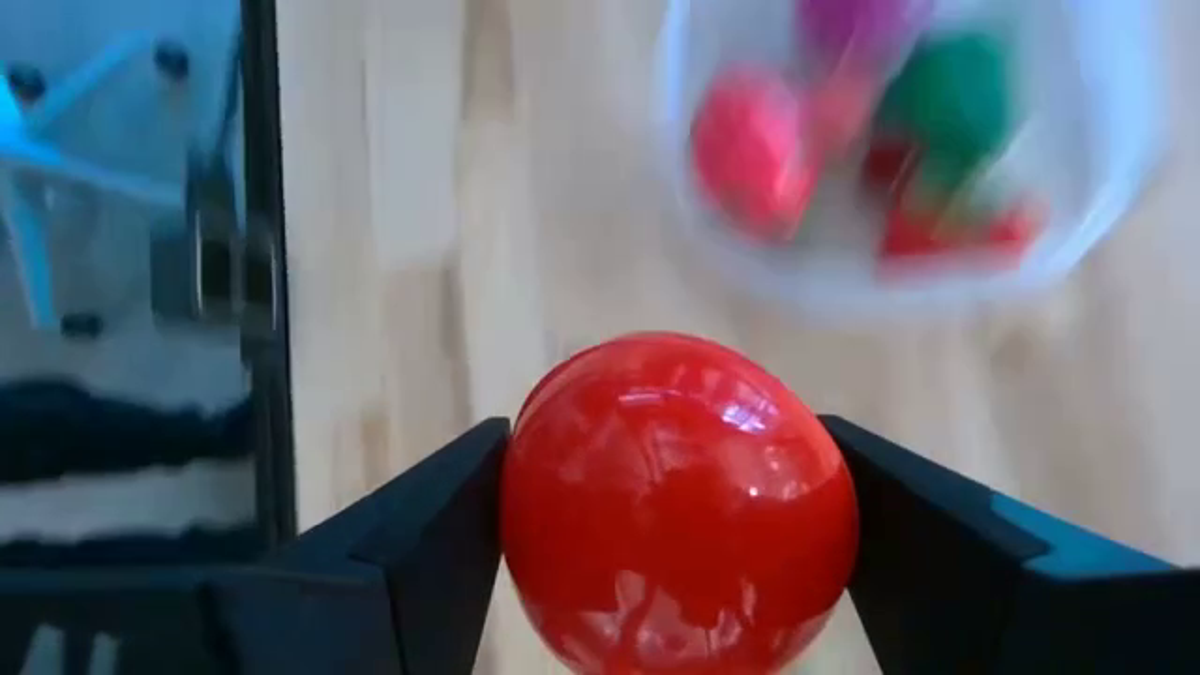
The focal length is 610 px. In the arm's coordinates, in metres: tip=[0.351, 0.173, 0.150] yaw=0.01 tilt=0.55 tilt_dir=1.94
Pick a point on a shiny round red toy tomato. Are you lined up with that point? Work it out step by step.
Shiny round red toy tomato: pixel (681, 512)
Where the gripper would land: (663, 445)
Error right in the picture ≈ 0.006 m
Error up in the picture ≈ -0.008 m
Picture right, in the arm's axes = (cos(yaw), sin(yaw)) = (cos(0.01), sin(0.01)) = (1.000, 0.010)
Picture up, in the arm's axes = (-sin(yaw), cos(yaw)) = (-0.010, 1.000)
Move = error right · picture right + error up · picture up = 0.006 · (1.000, 0.010) + (-0.008) · (-0.010, 1.000) = (0.006, -0.008) m
Goal = tip + move = (0.351, 0.173) + (0.006, -0.008) = (0.357, 0.165) m
Length of the move = √(0.006² + (-0.008)²) = 0.010 m
Lined up (within 0.02 m)? 0.010 < 0.02, so yes
